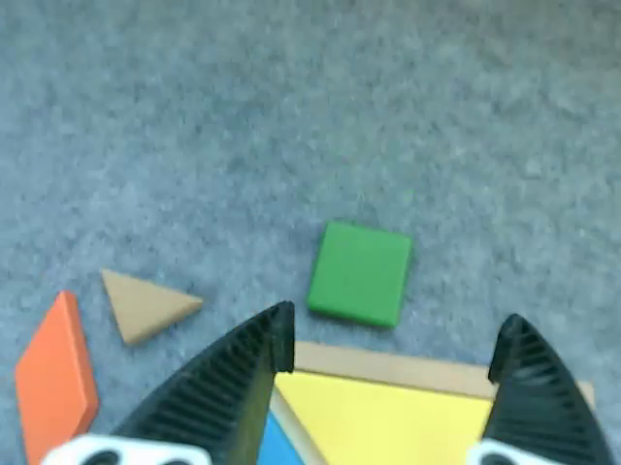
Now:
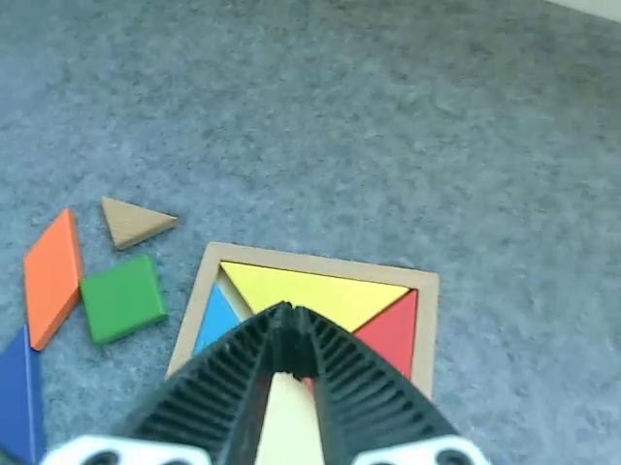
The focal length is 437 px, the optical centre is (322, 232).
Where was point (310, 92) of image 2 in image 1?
[368, 96]
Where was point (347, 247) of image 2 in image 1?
[441, 331]
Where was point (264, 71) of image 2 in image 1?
[304, 69]
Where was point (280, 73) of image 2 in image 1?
[326, 70]
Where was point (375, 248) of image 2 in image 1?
[484, 333]
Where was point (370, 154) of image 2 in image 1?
[461, 185]
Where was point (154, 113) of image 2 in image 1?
[164, 142]
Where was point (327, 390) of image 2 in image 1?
on the gripper
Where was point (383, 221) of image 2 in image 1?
[490, 288]
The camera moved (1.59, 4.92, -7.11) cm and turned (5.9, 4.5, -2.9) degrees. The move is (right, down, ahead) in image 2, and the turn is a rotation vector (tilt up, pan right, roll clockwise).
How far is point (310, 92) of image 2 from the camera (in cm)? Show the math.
In image 1: (368, 96)
Lens distortion: small
With the camera's turn undone = (368, 96) rotated by (-5.9, -4.5, 2.9) degrees = (338, 146)
Parallax in y = 146 - 92 = 54 px
Pixels from centre = 146 - 232 = -86 px
Depth = (focal length · move down - pixels from centre · move ahead) / parallax = (437 · 4.92 - (-86) · (-7.11)) / 54 = (2150.04 - 611.46) / 54 = 1538.58 / 54 = 28.5 cm
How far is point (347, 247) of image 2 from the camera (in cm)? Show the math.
In image 1: (441, 331)
Lens distortion: small
With the camera's turn undone = (441, 331) rotated by (-5.9, -4.5, 2.9) degrees = (401, 383)
Parallax in y = 383 - 247 = 136 px
Pixels from centre = 383 - 232 = 151 px
Depth = (focal length · move down - pixels from centre · move ahead) / parallax = (437 · 4.92 - 151 · (-7.11)) / 136 = (2150.04 - (-1073.61)) / 136 = 3223.65 / 136 = 23.7 cm
